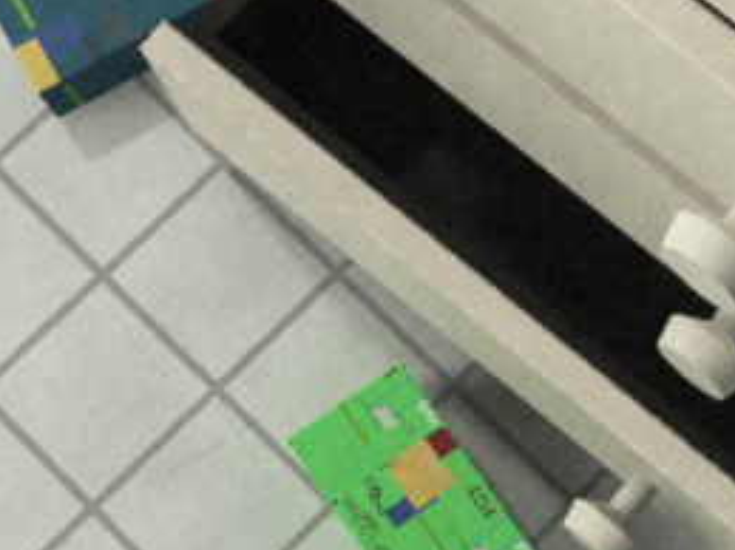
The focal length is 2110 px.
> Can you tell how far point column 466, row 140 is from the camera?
about 75.2cm
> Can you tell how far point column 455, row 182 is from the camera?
about 74.8cm
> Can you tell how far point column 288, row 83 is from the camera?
about 76.6cm
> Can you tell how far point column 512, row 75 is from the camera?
about 57.8cm
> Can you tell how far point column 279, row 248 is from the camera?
about 77.0cm
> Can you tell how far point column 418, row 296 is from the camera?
about 70.2cm
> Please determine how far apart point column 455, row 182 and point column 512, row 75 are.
about 17.2cm
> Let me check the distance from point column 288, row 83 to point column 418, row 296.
about 10.8cm
